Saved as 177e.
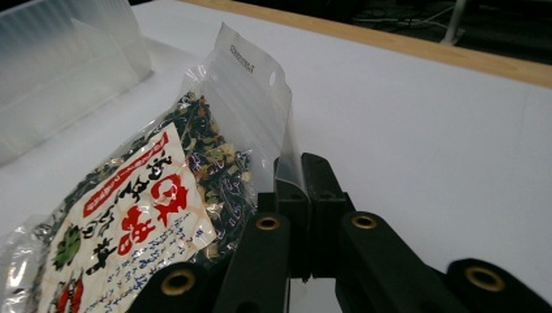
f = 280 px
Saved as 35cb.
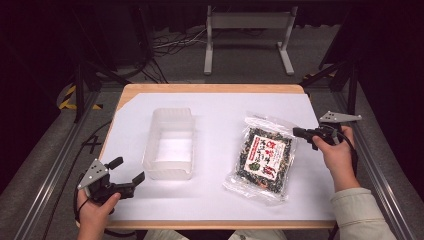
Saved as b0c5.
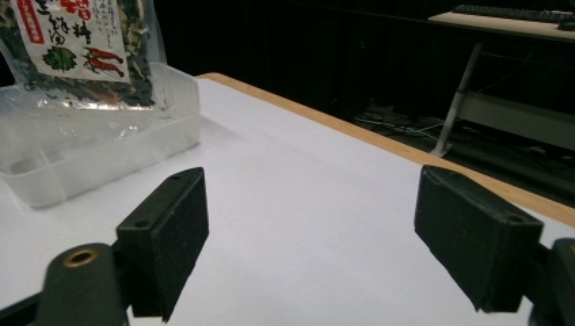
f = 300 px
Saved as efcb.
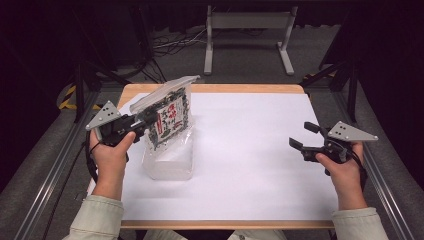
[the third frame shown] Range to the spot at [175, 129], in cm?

38.3

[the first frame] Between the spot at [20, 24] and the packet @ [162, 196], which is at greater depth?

spot at [20, 24]

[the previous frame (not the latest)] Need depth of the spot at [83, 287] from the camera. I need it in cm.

5.3

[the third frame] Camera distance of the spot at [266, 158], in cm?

40.8

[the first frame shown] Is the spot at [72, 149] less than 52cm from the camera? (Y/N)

Y

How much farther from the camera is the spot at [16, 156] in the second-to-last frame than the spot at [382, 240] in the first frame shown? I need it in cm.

31.2

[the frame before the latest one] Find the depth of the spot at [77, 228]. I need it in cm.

29.0

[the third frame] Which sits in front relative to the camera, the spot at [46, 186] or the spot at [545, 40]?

spot at [46, 186]

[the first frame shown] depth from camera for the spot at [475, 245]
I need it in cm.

17.8

